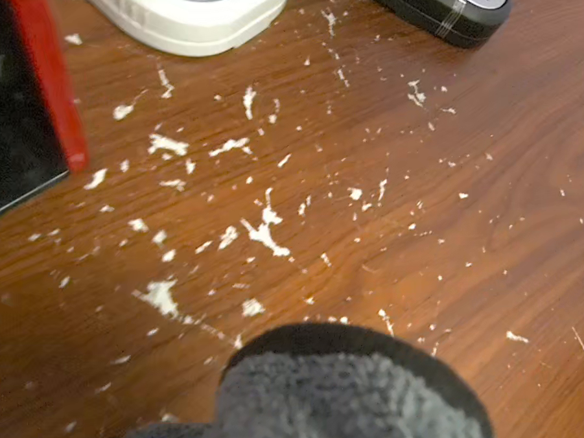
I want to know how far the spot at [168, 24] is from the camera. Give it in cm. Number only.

21.6

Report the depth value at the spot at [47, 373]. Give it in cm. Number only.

16.0

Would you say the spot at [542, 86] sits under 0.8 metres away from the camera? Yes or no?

Yes

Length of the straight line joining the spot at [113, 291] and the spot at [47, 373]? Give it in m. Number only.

0.037

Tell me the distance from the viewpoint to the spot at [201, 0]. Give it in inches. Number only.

8.6

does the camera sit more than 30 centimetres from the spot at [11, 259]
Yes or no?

No

